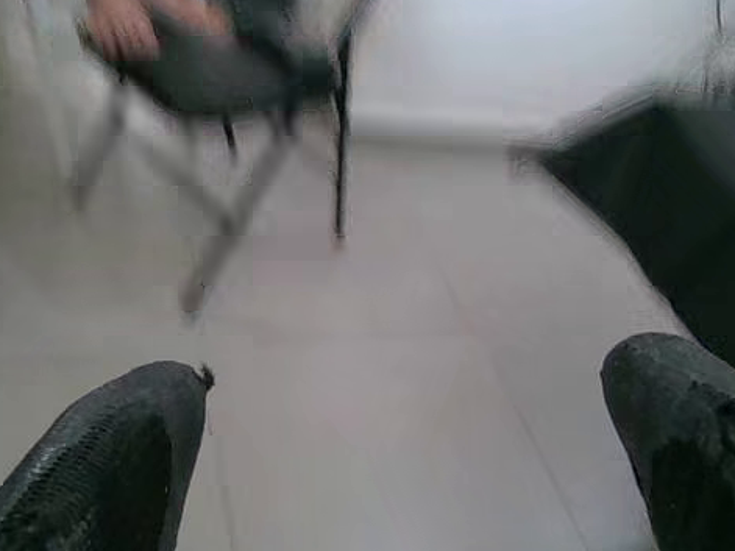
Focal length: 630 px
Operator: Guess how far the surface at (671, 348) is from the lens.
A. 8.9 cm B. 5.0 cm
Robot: A. 8.9 cm
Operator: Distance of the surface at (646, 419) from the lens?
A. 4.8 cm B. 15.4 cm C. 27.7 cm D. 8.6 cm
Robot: D. 8.6 cm
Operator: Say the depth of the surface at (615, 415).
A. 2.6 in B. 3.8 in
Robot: B. 3.8 in
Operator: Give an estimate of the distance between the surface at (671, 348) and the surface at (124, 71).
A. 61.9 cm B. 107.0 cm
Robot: B. 107.0 cm
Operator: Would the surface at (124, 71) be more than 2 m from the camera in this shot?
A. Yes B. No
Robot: B. No
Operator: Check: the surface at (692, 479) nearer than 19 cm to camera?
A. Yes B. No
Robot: A. Yes
